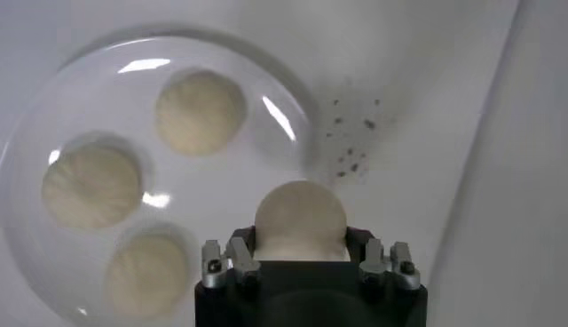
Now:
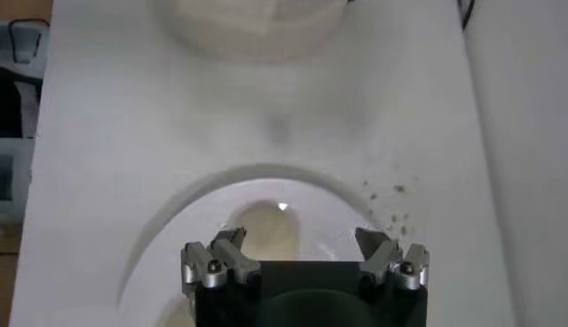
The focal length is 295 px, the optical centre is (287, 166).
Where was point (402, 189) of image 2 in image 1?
[372, 126]
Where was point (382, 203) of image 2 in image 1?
[344, 130]
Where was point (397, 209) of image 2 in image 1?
[357, 143]
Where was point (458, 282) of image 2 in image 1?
[387, 236]
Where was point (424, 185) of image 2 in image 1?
[398, 131]
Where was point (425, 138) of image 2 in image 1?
[422, 82]
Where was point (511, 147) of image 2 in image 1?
[508, 126]
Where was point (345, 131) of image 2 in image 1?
[337, 38]
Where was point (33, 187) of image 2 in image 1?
out of view
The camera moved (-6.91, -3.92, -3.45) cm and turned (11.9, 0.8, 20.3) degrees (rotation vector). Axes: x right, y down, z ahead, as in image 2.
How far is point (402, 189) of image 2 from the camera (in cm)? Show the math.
Match in image 1: (372, 126)
Lens distortion: small
Corrected for the turn = (372, 126) rotated by (-11.9, -0.8, -20.3) degrees = (358, 161)
Shift in x = 358 - 402 = -44 px
Pixels from centre = 358 - 287 = 71 px
Depth = (focal length * move right - pixels from centre * move ahead) / shift = (295 * (-6.91) - 71 * (-3.45)) / (-44) = (-2038.45 - (-244.95)) / (-44) = -1793.5 / (-44) = 40.8 cm
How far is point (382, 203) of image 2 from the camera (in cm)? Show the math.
Match in image 1: (344, 130)
Lens distortion: small
Corrected for the turn = (344, 130) rotated by (-11.9, -0.8, -20.3) degrees = (334, 174)
Shift in x = 334 - 382 = -48 px
Pixels from centre = 334 - 287 = 47 px
Depth = (focal length * move right - pixels from centre * move ahead) / shift = (295 * (-6.91) - 47 * (-3.45)) / (-48) = (-2038.45 - (-162.15)) / (-48) = -1876.3 / (-48) = 39.1 cm
